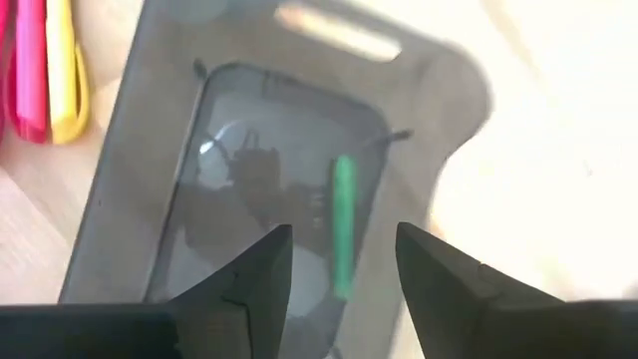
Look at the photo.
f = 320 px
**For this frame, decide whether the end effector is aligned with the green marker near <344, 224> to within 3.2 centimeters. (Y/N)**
N.

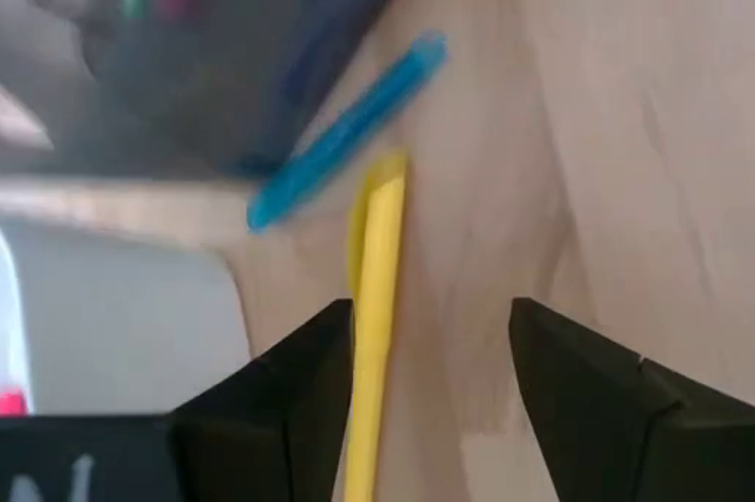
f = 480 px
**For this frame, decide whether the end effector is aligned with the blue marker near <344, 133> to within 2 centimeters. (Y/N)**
N.

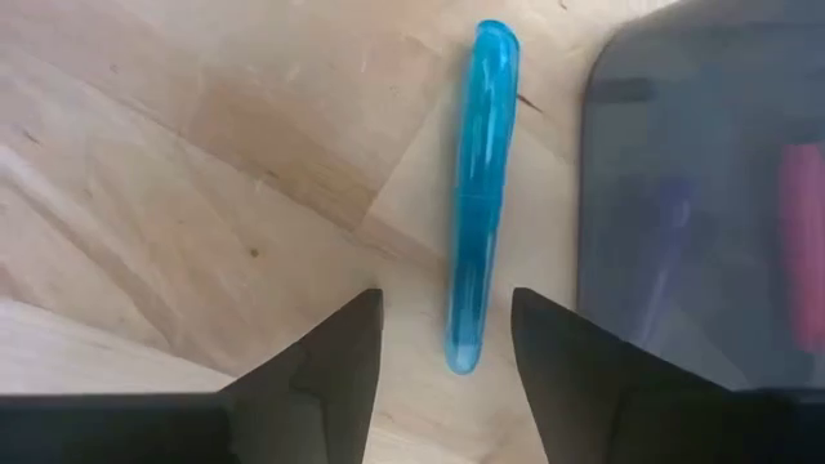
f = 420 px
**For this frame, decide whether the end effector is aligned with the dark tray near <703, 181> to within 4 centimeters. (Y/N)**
N.

